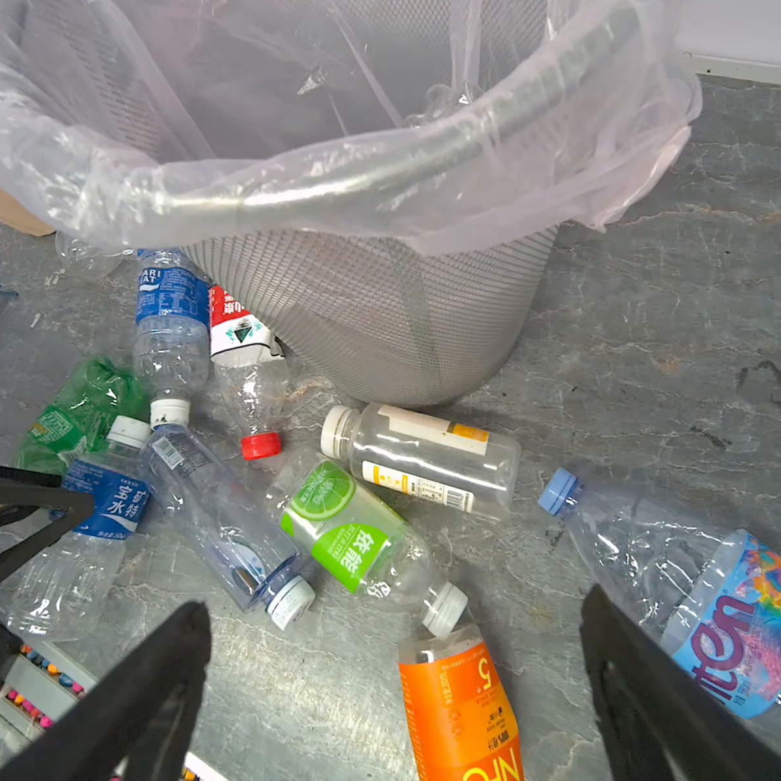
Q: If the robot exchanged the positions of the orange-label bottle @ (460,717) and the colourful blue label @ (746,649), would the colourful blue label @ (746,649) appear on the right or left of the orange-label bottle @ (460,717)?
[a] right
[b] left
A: [b]
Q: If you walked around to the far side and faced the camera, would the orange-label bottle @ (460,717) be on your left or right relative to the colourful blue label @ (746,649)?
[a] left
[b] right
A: [b]
